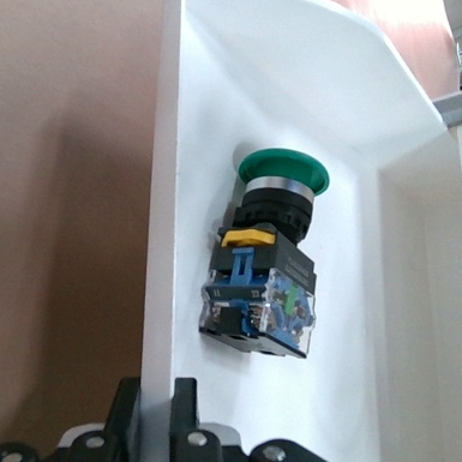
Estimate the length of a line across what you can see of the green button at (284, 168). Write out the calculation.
True size ≈ 3.9 cm
Opposite edges: (242, 161), (327, 176)
Apparent size = √((327 − 242)² + (176 − 161)²) = 86 px
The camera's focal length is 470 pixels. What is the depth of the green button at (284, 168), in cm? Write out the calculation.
Distance from the camera = focal length × true size ÷ apparent size = 470 × 3.9 ÷ 86 = 21.3 cm
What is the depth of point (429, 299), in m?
0.323
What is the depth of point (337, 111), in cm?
26.6
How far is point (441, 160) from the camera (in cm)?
30.3
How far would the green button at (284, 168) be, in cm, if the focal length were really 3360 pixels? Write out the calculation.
Distance from the camera = focal length × true size ÷ apparent size = 3360 × 3.9 ÷ 86 = 152.4 cm
